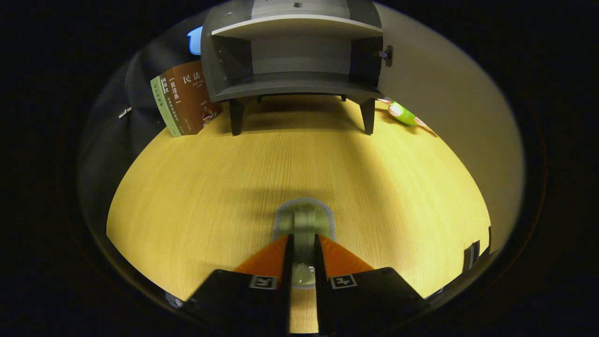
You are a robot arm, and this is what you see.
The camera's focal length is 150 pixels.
Input: Estimate depth: the point at (249, 68).
Output: I'd estimate 39.2 centimeters.
Input: Would you say the point at (410, 216) or the point at (267, 256) is farther from the camera?
Output: The point at (410, 216), I'd say.
Input: Where along the depth axis is the point at (320, 67), counting from the camera?
Output: Depth: 43.4 centimeters.
Input: how far is it the point at (320, 67) to the point at (267, 256)
Output: I'd say 63.2 centimeters.
Input: The point at (224, 168) farther than the point at (393, 192) by?
Output: Around 4.3 centimeters deeper.
